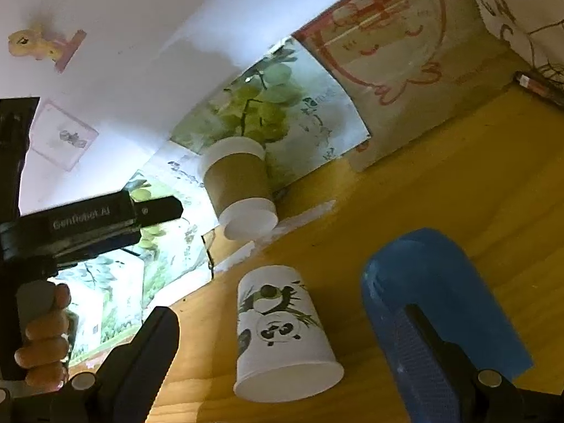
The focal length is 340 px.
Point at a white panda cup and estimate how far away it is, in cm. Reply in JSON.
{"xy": [282, 339], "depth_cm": 19.9}
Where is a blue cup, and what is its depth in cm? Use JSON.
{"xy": [439, 309], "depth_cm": 15.2}
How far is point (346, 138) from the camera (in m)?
0.313
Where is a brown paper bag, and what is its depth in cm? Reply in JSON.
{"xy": [393, 49], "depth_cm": 28.3}
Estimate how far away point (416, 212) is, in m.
0.243
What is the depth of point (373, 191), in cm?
27.5
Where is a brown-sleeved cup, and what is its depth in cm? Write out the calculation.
Pixel: (239, 186)
Opposite edges: (223, 140), (260, 239)
Span in pixels = sqrt((260 - 223)**2 + (239 - 140)**2) = 106 px
Physical span ~ 10.1 cm
Depth = focal length * physical span / span in pixels = 340 * 10.1 / 106 = 32.4 cm
